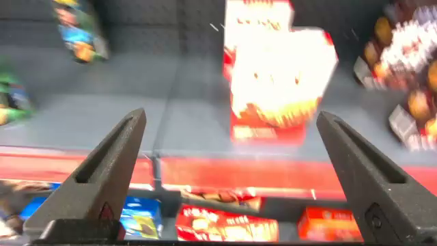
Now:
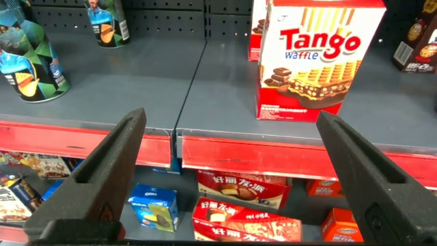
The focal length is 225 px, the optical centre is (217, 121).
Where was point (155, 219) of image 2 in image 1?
[139, 228]
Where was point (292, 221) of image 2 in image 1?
[269, 222]
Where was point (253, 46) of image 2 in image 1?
[227, 63]
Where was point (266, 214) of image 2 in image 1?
[245, 217]
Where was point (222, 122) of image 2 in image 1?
[199, 143]
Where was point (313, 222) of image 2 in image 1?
[289, 220]
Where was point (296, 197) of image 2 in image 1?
[274, 197]
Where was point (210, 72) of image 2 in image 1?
[187, 89]
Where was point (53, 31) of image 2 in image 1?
[22, 44]
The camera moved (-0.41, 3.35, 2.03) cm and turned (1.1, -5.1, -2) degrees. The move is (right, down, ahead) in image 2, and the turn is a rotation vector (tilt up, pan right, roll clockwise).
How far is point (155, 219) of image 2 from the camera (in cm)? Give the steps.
In image 1: (139, 228)
Lens distortion: small
With the camera's turn undone = (139, 228) rotated by (-1.1, 5.1, 2) degrees = (157, 228)
Parallax in y = 228 − 219 = 9 px, too small to triangulate
Estimated depth ≈ 54.9 cm
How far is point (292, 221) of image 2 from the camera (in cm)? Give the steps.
In image 1: (269, 222)
Lens distortion: small
With the camera's turn undone = (269, 222) rotated by (-1.1, 5.1, 2) degrees = (287, 232)
Parallax in y = 232 − 221 = 11 px
Pixels from centre = 232 − 121 = 111 px
Depth = (focal length × move down − pixels from centre × move ahead) ÷ parallax = (225 × 3.35 − 111 × 2.03) ÷ 11 = (753.75 − 225.33) ÷ 11 = 528.42 ÷ 11 = 48.0 cm
